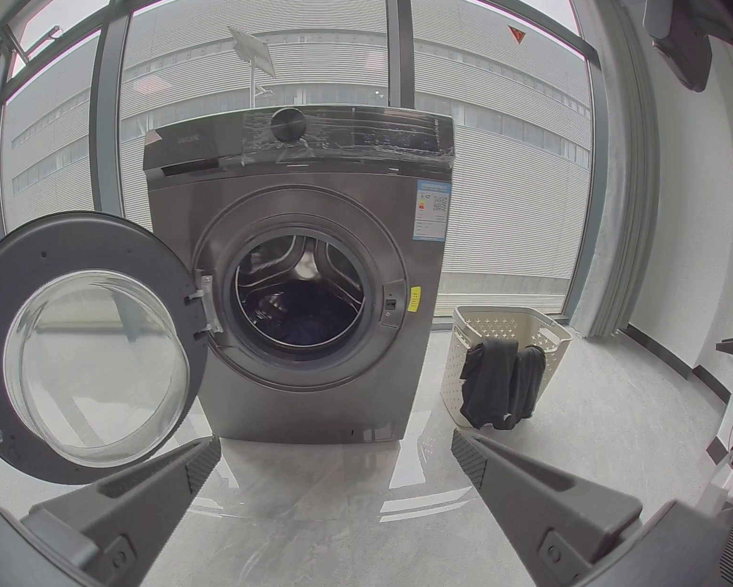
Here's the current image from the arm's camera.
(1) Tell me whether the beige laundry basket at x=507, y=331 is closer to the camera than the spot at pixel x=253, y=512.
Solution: No
